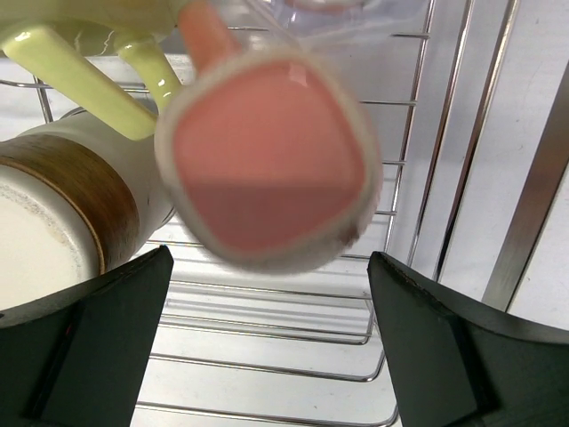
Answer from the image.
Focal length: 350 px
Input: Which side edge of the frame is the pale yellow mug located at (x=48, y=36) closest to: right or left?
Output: left
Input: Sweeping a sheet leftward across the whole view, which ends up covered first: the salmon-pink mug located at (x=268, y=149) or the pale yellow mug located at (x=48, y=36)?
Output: the salmon-pink mug
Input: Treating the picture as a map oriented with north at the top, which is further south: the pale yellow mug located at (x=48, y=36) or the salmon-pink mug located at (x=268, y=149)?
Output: the salmon-pink mug
